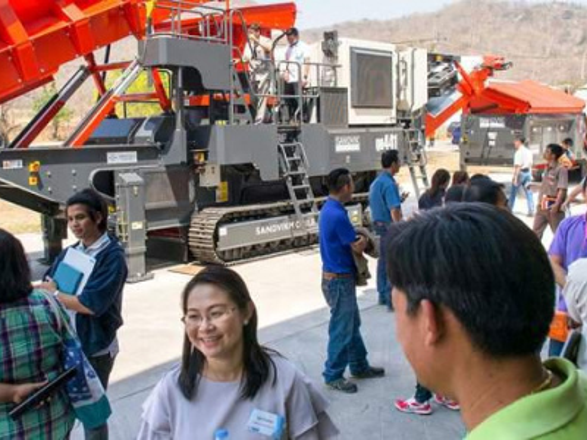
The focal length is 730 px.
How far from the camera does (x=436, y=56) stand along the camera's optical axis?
13473 mm

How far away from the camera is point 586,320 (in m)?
2.81

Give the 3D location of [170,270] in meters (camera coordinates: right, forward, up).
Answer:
(-1.65, 10.10, -0.69)

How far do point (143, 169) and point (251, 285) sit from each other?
6.81 feet

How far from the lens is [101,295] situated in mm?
3721

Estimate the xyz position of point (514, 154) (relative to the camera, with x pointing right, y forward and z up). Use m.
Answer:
(4.92, 16.09, 1.46)

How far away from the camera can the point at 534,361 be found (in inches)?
50.3

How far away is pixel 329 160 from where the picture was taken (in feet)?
37.1

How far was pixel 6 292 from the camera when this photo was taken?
2924 millimetres

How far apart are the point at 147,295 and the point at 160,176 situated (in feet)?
5.83

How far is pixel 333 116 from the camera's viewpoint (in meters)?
11.4

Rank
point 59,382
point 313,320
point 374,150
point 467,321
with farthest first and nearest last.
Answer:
point 374,150
point 313,320
point 59,382
point 467,321

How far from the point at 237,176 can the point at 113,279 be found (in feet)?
23.8

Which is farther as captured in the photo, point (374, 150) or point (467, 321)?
point (374, 150)

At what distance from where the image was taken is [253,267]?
33.4 ft

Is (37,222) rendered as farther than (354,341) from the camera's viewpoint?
Yes

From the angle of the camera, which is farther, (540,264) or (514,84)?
(514,84)

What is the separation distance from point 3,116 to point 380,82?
23.9 metres

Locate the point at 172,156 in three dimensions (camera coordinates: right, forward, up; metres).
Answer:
(-1.58, 9.77, 0.84)

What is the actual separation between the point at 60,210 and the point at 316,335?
166 inches

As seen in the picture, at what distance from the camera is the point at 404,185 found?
70.1 feet

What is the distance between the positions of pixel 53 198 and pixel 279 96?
3.42 m

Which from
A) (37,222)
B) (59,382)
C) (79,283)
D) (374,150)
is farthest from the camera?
(37,222)
